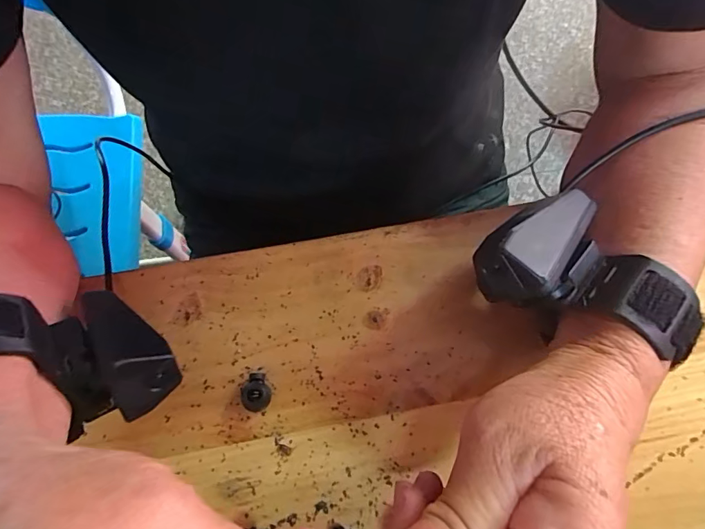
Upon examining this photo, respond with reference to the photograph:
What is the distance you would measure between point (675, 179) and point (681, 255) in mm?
38

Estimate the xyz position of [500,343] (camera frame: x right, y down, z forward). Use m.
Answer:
(0.083, 0.045, 0.253)

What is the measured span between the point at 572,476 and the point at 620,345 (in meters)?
0.066

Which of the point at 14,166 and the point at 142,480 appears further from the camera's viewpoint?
the point at 14,166

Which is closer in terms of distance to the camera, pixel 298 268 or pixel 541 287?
pixel 541 287

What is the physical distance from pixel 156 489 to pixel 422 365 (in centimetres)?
16.4

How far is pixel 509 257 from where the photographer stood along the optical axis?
190mm

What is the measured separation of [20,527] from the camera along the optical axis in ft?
0.318

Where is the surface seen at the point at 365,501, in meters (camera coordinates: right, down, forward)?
(0.006, 0.121, 0.228)

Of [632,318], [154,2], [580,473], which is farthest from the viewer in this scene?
[154,2]

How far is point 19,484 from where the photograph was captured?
4.14 inches

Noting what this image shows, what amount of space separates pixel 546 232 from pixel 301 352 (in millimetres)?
142

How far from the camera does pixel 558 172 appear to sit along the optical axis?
1089mm

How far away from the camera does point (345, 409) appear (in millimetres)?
243

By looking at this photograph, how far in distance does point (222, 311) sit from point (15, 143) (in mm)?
149

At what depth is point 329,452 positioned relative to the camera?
0.236 m

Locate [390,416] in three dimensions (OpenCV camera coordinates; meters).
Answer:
(0.020, 0.082, 0.242)

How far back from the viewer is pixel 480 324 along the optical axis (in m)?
0.258

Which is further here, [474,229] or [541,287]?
[474,229]

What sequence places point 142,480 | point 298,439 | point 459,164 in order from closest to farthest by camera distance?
point 142,480
point 298,439
point 459,164

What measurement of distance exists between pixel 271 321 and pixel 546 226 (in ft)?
0.505

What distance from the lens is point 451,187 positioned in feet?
1.272

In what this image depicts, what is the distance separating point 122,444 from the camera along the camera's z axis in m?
0.238
